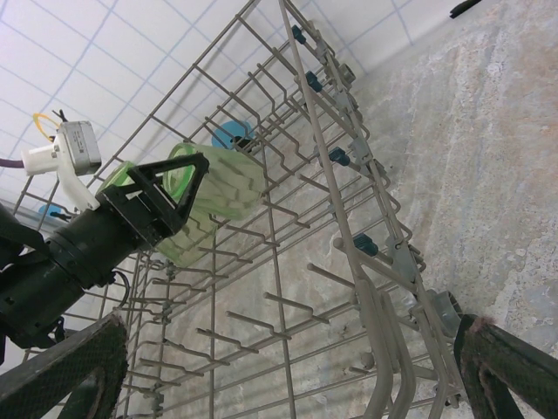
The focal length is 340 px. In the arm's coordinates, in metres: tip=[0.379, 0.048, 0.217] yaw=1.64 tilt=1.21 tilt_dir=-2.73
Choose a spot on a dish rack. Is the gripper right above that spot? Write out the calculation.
Dish rack: pixel (337, 156)
Spot straight below the gripper: (383, 364)
Error right in the picture ≈ -0.030 m
Error up in the picture ≈ 0.155 m
Picture right, in the arm's axes = (cos(yaw), sin(yaw)) = (cos(1.64), sin(1.64)) = (-0.069, 0.998)
Picture up, in the arm's axes = (-sin(yaw), cos(yaw)) = (-0.998, -0.069)
Move = error right * picture right + error up * picture up = -0.030 * (-0.069, 0.998) + 0.155 * (-0.998, -0.069) = (-0.153, -0.041) m
Goal = tip + move = (0.379, 0.048) + (-0.153, -0.041) = (0.226, 0.007) m
Length of the move = sqrt((-0.153)^2 + (-0.041)^2) = 0.158 m
Lined up (within 0.02 m)? 0.158 >= 0.02, so no
